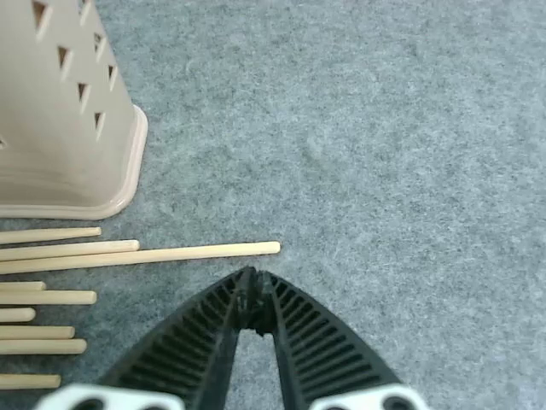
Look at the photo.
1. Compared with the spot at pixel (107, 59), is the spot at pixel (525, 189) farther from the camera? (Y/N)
Y
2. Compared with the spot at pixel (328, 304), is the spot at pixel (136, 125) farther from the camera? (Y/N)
Y
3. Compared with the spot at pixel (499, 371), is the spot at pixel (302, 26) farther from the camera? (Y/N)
Y
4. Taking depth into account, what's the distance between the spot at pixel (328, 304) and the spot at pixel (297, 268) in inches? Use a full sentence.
A string stretched from the spot at pixel (328, 304) to the spot at pixel (297, 268) would measure 0.8 inches.
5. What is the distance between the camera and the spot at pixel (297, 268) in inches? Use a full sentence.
From where the picture was taken, the spot at pixel (297, 268) is about 7.1 inches away.
